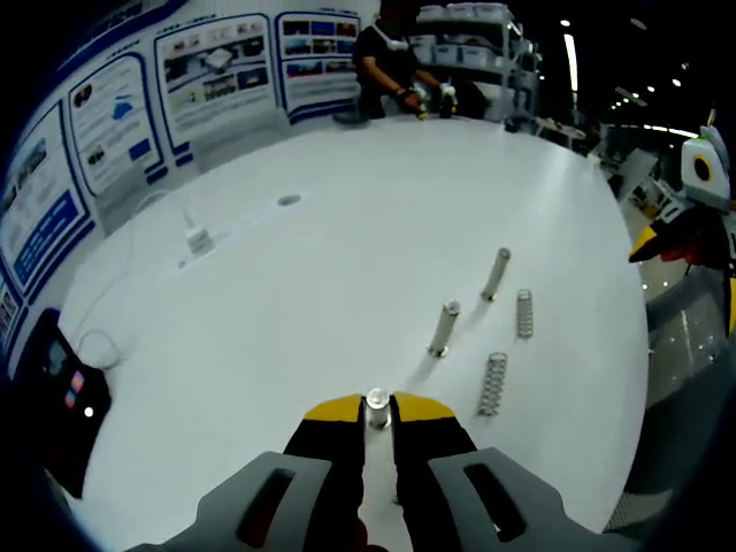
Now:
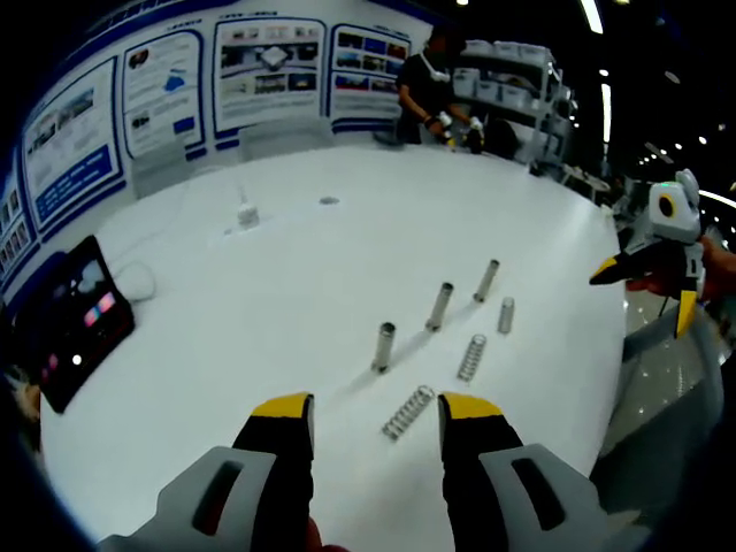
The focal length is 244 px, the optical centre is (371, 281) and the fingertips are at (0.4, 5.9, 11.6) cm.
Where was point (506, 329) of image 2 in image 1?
[527, 331]
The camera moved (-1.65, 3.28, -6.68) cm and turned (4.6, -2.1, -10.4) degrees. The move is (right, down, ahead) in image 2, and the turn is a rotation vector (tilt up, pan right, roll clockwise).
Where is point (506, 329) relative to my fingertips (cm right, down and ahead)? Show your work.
In image 1: (527, 331)
Lens distortion: too large to triangulate
Depth by eye ≈ 24.4 cm
Right of the camera ≈ 15.3 cm
Down from the camera ≈ 5.4 cm
From the fingertips = (right, down, depth) - fingertips = (15.3, 5.4, 24.4) - (0.4, 5.9, 11.6) = (14.9, -0.5, 12.8) cm
Between the fingers? no
